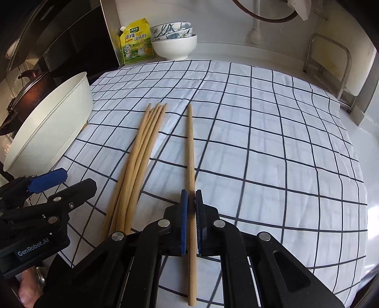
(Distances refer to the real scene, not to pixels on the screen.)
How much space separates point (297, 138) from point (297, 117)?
0.053m

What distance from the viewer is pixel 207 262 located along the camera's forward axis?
0.097 meters

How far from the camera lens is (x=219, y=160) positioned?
0.150 metres

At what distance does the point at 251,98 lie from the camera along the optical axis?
0.692ft

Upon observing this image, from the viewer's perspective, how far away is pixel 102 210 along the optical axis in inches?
5.04

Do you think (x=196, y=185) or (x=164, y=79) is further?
(x=164, y=79)

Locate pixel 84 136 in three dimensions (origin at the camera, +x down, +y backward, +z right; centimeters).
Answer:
(-4.4, -20.3, -18.5)

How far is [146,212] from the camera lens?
12.6cm

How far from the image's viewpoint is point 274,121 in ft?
0.582

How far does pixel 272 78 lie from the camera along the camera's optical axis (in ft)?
0.762

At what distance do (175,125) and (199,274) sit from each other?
170 mm

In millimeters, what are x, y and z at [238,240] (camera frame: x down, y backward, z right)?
(39, -62, 24)

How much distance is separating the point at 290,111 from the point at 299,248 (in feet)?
0.657

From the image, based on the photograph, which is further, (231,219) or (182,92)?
(182,92)

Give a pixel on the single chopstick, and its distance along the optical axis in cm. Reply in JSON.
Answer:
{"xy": [189, 151], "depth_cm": 15.7}

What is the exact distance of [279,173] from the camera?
5.27 inches

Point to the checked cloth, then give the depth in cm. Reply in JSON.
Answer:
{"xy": [272, 147], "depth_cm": 15.3}

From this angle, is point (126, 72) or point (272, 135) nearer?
point (272, 135)

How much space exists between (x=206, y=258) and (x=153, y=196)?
7.5cm
